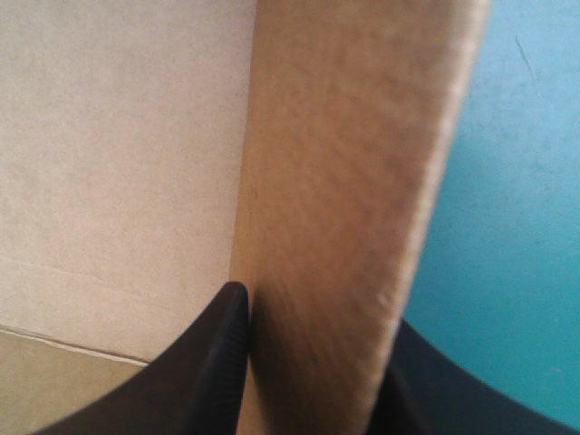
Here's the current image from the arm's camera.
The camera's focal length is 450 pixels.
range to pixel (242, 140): 6.3 in
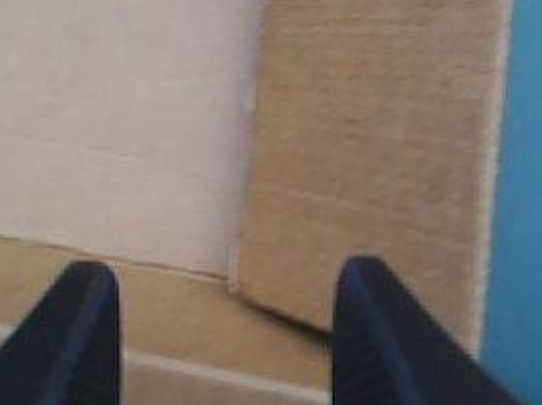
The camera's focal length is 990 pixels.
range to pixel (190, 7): 14.2 in
